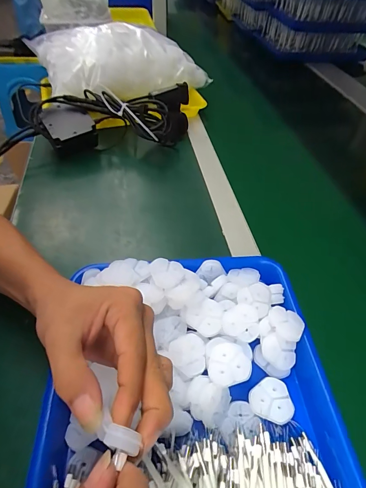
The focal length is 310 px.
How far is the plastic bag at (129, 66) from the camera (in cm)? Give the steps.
Endpoints: (51, 94), (206, 72)
Actual span ~ 35.6 cm
Apparent span = sqrt((206 - 51)**2 + (94 - 72)**2) = 157 px
Depth = focal length * actual span / apparent span = 310 * 35.6 / 157 = 70.3 cm
